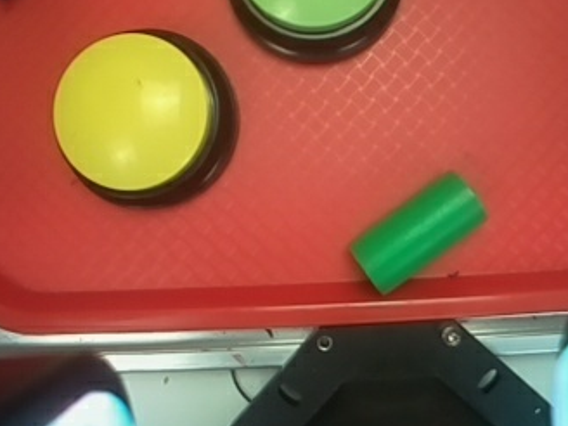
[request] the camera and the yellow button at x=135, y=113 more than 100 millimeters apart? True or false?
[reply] True
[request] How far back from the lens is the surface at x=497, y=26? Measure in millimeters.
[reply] Around 271 millimeters.
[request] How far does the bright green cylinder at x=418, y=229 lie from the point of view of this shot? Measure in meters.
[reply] Depth: 0.25 meters.
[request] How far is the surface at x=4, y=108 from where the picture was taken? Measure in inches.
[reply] Roughly 12 inches from the viewpoint.
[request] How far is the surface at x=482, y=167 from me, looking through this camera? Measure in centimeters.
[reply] The depth is 27 centimeters.
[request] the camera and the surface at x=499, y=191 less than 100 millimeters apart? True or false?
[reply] False
